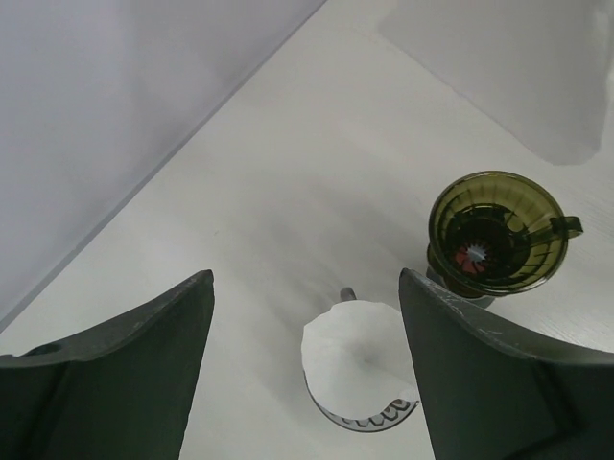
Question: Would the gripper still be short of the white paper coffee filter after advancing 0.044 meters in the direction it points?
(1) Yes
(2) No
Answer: (1) Yes

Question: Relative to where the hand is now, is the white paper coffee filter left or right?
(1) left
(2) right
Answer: (2) right

